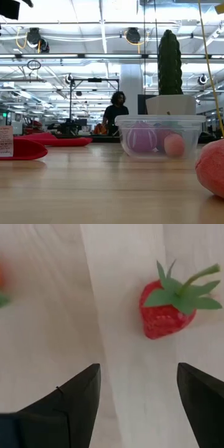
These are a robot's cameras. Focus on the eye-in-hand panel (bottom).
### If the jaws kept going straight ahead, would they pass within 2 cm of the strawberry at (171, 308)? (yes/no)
No.

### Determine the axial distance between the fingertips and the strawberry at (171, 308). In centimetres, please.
About 1.6 cm.

